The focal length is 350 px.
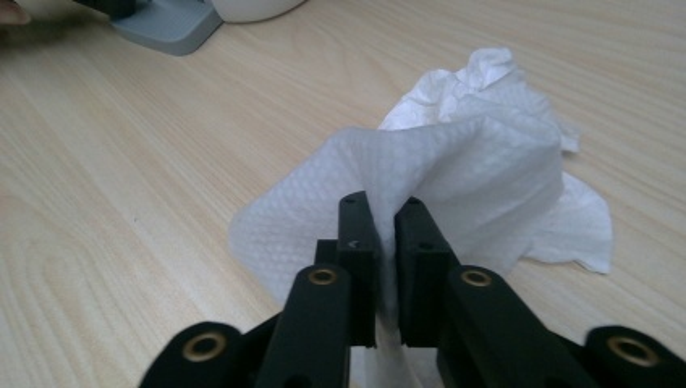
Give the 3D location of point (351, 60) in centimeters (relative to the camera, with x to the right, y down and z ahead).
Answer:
(0.5, -7.6, 20.1)

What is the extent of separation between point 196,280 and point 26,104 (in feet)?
0.549

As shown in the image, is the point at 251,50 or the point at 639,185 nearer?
the point at 639,185

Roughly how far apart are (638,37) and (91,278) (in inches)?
11.72

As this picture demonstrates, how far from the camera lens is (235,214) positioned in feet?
0.517

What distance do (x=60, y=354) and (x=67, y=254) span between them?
0.043 meters

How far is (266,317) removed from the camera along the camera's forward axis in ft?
0.422

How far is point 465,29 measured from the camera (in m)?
0.205

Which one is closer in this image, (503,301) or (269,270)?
(503,301)

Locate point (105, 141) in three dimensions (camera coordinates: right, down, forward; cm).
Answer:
(-12.7, -2.8, 18.8)

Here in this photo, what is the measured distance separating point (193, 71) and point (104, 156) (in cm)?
6.9

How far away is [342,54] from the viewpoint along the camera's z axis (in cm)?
20.4

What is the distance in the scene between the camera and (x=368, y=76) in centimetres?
19.3

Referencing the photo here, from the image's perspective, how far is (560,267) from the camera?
135 millimetres

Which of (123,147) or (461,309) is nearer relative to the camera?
(461,309)

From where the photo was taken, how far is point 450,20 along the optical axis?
0.210 meters

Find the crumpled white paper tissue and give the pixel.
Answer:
(478, 162)

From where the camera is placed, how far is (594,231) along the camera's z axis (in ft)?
0.448
